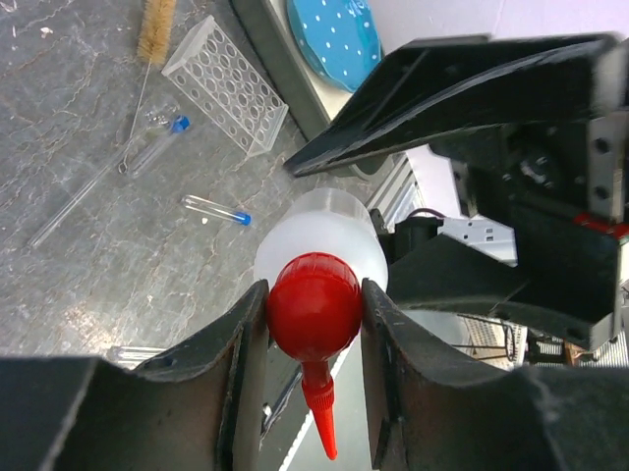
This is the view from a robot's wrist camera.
Find the depth of the white squeeze bottle seen at (316, 232).
Answer: 15.6 cm
Find the depth of the spot at pixel (37, 52).
Answer: 29.8 cm
Find the depth of the spot at pixel (88, 47).
Answer: 32.8 cm
Find the depth of the spot at pixel (197, 57).
Answer: 38.0 cm
Find the depth of the spot at pixel (22, 61).
Answer: 28.8 cm
